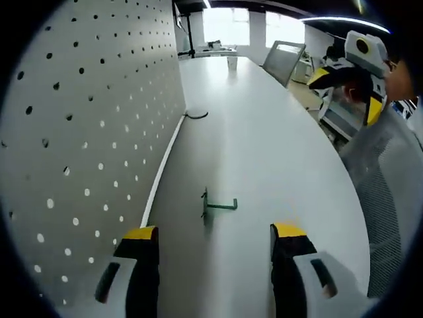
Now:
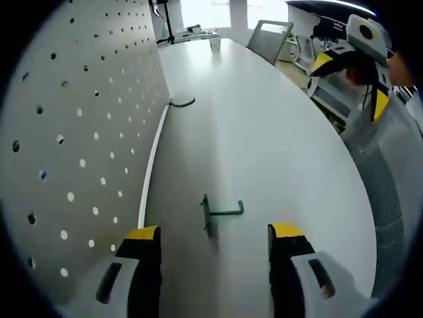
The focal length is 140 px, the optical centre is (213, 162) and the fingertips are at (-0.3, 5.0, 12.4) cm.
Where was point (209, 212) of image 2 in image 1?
[207, 204]
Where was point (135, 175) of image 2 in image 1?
[144, 183]
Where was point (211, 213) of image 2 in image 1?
[208, 205]
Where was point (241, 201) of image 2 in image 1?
[236, 199]
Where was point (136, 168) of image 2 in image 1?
[146, 177]
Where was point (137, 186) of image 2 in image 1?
[144, 192]
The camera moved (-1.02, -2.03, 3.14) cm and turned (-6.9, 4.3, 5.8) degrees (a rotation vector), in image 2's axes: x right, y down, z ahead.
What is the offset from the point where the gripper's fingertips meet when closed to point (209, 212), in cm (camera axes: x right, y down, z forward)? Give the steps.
Same point in image 1: (207, 204)
Lens distortion: small
Without the rotation = (207, 204) rotated by (6.9, -4.3, -5.8) degrees = (200, 187)
Disparity in y = 187 - 212 = -25 px
Pixels from centre = 187 - 162 = 25 px
Depth = (focal length × move down - pixels from centre × move ahead) / disparity = (140 × (-2.03) - 25 × 3.14) / (-25) = (-284.2 - 78.5) / (-25) = -362.7 / (-25) = 14.5 cm
Right of the camera ≈ -0.5 cm
Down from the camera ≈ 5.4 cm
From the fingertips = (right, down, depth) - fingertips = (-0.5, 5.4, 14.5) - (-0.3, 5.0, 12.4) = (-0.2, 0.4, 2.1) cm
Would closing now pinch that exact spot? no
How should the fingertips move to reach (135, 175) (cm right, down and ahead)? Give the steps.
Same point in image 1: (144, 183)
Lens distortion: too large to triangulate
Depth ≈ 14.3 cm
Right of the camera ≈ -8.9 cm
Down from the camera ≈ 1.6 cm
From the fingertips = (right, down, depth) - fingertips = (-8.9, 1.6, 14.3) - (-0.3, 5.0, 12.4) = (-8.6, -3.4, 1.9) cm
Would closing now pinch that exact spot? no
